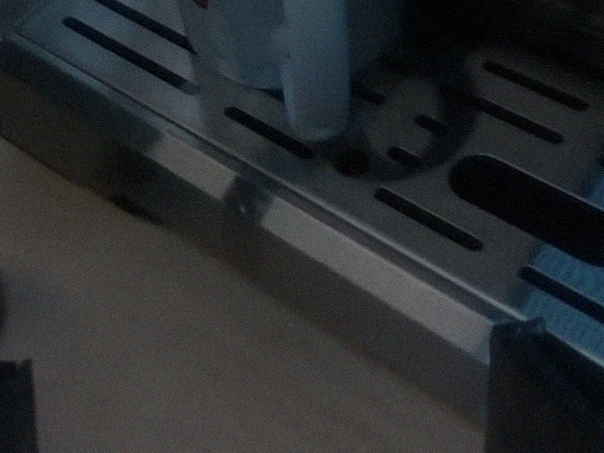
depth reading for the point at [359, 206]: 29.0cm
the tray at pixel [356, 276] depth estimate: 28.5cm
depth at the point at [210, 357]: 32.3cm
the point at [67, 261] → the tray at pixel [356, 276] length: 12.1cm
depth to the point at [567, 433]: 9.4cm
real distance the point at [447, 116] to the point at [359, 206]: 4.3cm
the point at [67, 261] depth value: 34.8cm
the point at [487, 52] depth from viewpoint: 31.9cm
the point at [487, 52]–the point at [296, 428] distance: 13.9cm
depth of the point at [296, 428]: 30.8cm
